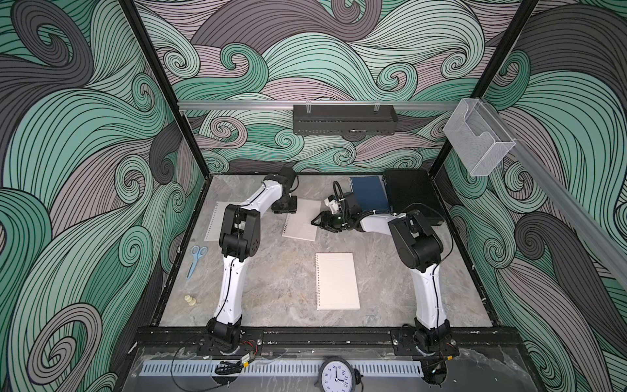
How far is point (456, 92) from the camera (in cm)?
94.7
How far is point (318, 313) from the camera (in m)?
0.809
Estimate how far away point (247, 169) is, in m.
1.253
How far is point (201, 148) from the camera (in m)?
1.160
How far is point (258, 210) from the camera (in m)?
0.632
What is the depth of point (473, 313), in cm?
80.7
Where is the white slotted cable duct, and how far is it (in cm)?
(148, 368), 71.0 cm
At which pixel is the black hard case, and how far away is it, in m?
(433, 211), 0.616 m
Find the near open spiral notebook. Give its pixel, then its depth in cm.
(336, 288), 85.1 cm
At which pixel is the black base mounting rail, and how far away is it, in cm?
(171, 337), 76.2 cm
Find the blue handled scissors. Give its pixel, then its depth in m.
(198, 252), 0.944 m
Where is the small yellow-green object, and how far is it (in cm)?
(191, 301), 80.6 cm
